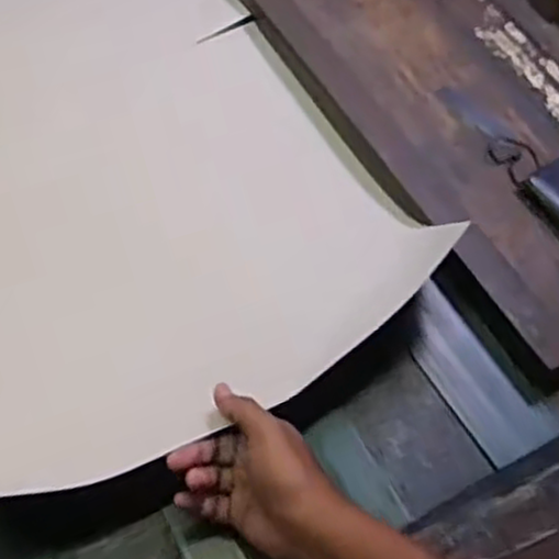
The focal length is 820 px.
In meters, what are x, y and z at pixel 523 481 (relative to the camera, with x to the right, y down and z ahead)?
(0.191, 0.158, 0.638)

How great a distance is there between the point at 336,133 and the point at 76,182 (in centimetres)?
26.2

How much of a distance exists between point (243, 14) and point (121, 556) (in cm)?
58.3

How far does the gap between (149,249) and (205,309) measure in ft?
0.26

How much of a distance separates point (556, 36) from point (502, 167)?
1482mm

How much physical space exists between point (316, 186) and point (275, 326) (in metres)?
0.14

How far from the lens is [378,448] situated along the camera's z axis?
0.66 m

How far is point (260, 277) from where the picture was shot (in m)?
0.77

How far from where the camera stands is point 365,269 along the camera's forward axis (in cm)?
73.7

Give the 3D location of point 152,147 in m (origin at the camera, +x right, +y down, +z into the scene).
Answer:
(-0.123, -0.129, 0.805)

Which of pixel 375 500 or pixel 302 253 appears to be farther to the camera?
pixel 302 253

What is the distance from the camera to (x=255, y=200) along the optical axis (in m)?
0.78

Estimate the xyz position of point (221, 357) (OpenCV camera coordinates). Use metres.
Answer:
(-0.053, 0.072, 0.767)

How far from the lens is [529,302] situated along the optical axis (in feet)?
2.31

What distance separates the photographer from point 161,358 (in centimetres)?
77.1

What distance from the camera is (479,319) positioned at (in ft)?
2.34

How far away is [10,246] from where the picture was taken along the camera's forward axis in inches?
30.25

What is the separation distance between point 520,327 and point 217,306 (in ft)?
0.91

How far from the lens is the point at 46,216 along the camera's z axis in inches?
30.78
